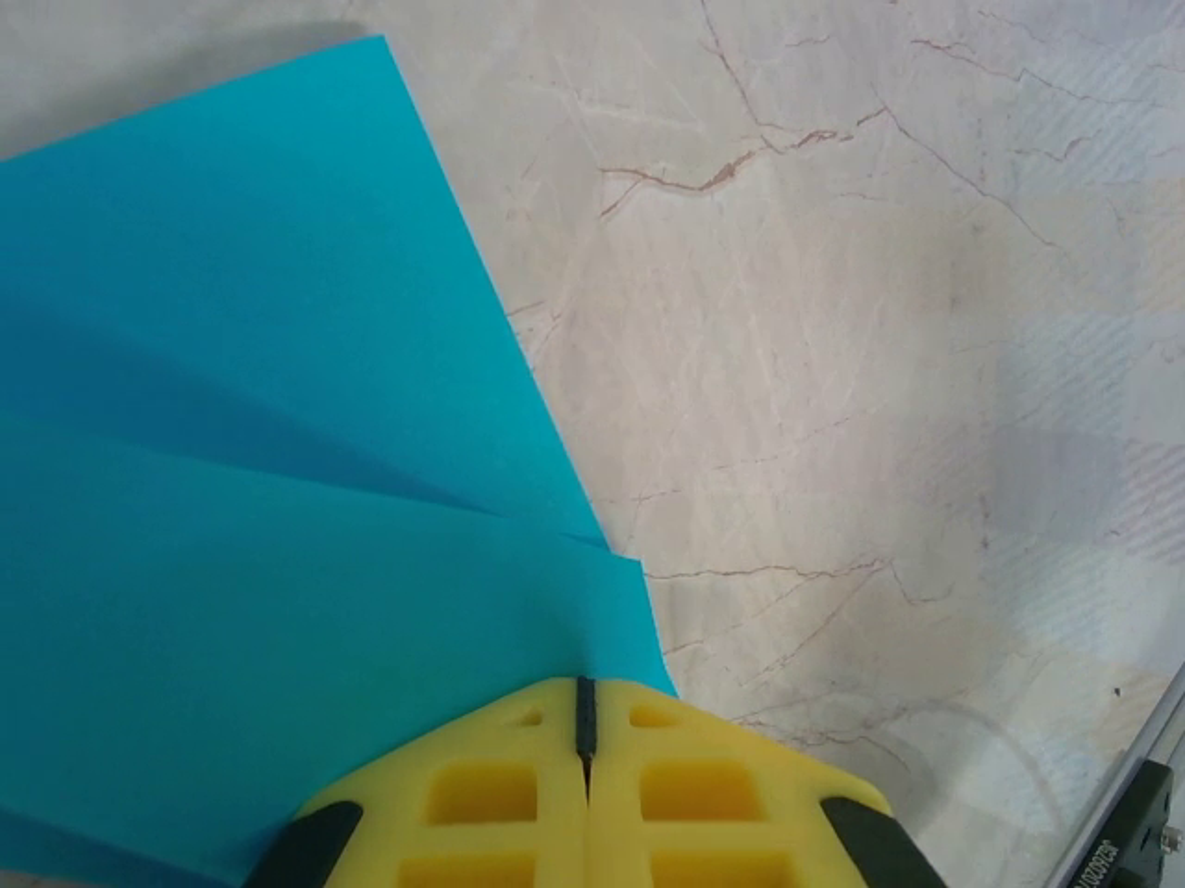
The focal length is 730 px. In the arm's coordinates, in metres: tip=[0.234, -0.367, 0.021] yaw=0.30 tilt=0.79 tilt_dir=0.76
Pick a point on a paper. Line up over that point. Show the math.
Paper: at (224, 637)
Where the gripper would land: (577, 715)
Gap right in the picture ≈ -0.041 m
Gap up in the picture ≈ 0.022 m
Picture right, in the arm's axes = (cos(yaw), sin(yaw)) = (cos(0.30), sin(0.30)) = (0.955, 0.296)
Picture up, in the arm's axes = (-sin(yaw), cos(yaw)) = (-0.296, 0.955)
Move = gap right · picture right + gap up · picture up = -0.041 · (0.955, 0.296) + 0.022 · (-0.296, 0.955) = (-0.046, 0.009) m
Goal = tip + move = (0.234, -0.367) + (-0.046, 0.009) = (0.188, -0.358) m
Distance to move = √((-0.046)² + 0.009²) = 0.047 m
Lined up to begin with (within 0.02 m)? 0.047 ≥ 0.02, so no
